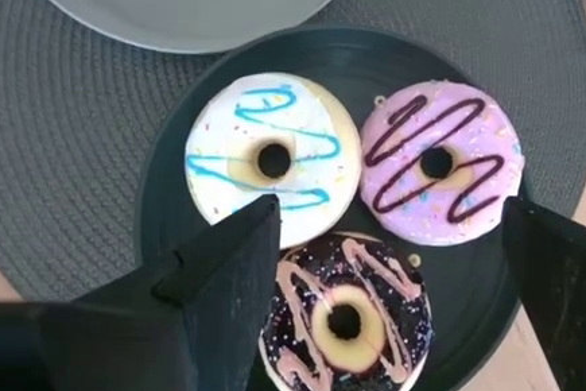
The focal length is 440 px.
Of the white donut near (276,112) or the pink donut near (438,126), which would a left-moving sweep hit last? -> The white donut
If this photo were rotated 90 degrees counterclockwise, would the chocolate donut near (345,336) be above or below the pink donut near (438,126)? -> Below
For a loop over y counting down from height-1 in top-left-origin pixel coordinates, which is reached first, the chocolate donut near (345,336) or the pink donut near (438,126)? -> The chocolate donut
